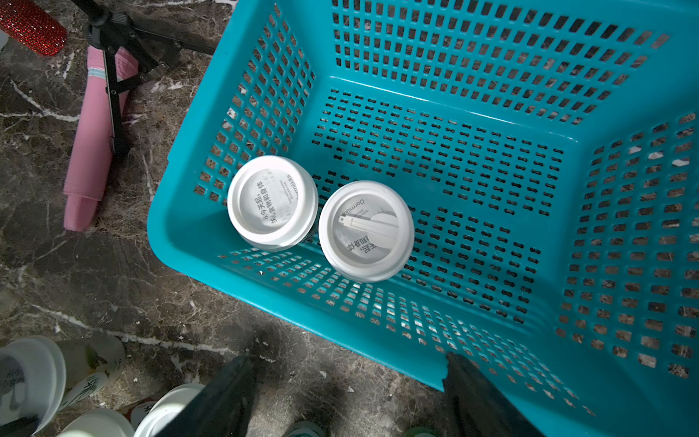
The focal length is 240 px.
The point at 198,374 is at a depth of 10 inches.
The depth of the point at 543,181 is 10 inches.
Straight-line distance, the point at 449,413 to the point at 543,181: 10 inches.
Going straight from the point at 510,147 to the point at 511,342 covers 7 inches.
